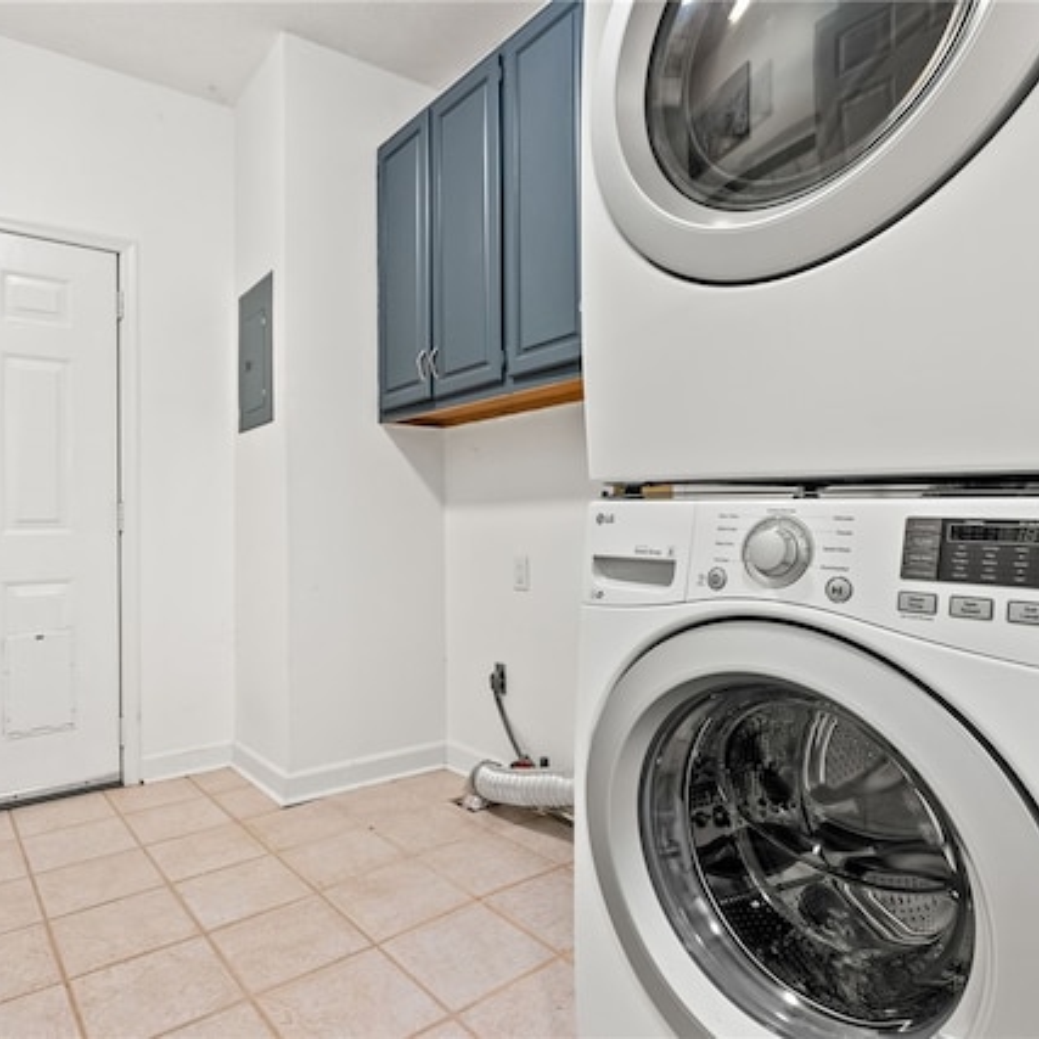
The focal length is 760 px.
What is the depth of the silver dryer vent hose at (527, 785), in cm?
214.1
